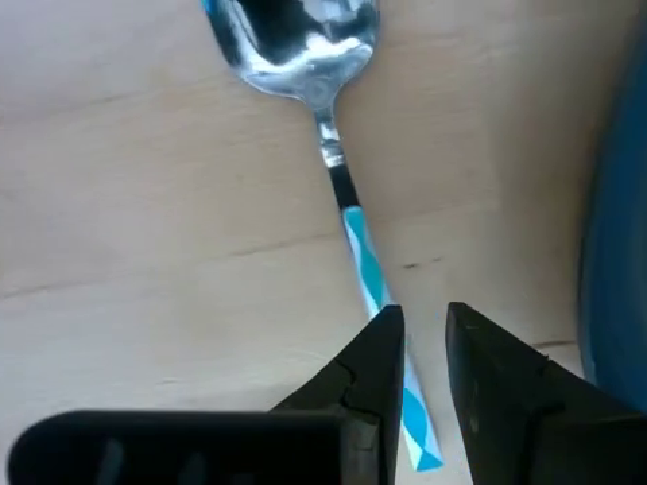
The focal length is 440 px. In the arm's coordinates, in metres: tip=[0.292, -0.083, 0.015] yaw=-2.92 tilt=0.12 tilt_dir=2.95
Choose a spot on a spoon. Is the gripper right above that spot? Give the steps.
Spoon: pixel (345, 190)
Going straight down, the gripper lands at: (399, 277)
Offset right in the picture ≈ -0.016 m
Offset up in the picture ≈ 0.028 m
Picture right, in the arm's axes = (cos(yaw), sin(yaw)) = (cos(-2.92), sin(-2.92)) = (-0.976, -0.220)
Picture up, in the arm's axes = (-sin(yaw), cos(yaw)) = (0.220, -0.976)
Move = offset right × picture right + offset up × picture up = -0.016 × (-0.976, -0.220) + 0.028 × (0.220, -0.976) = (0.022, -0.024) m
Target = tip + move = (0.292, -0.083) + (0.022, -0.024) = (0.314, -0.107) m
Length of the move = √(0.022² + (-0.024)²) = 0.033 m
Lined up (within 0.02 m)? 0.033 ≥ 0.02, so no
